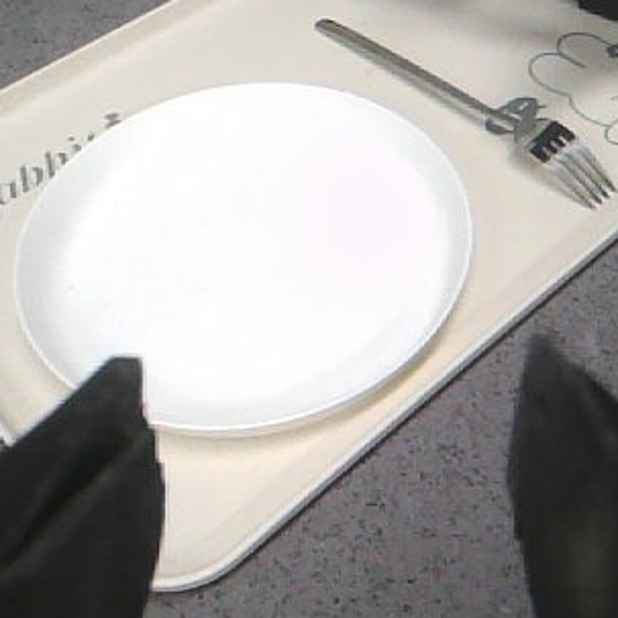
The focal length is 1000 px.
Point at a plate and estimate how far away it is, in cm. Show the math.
Location: (258, 239)
Edge pixels: (24, 321), (463, 196)
Size in the image = √((463 - 24)² + (321 - 196)²) = 456 px
Actual size ≈ 17.9 cm
Distance = focal length × actual size / size in the image = 1000 × 17.9 / 456 = 39.3 cm
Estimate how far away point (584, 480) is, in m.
0.097
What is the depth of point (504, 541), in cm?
32.7
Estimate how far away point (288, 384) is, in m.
0.368
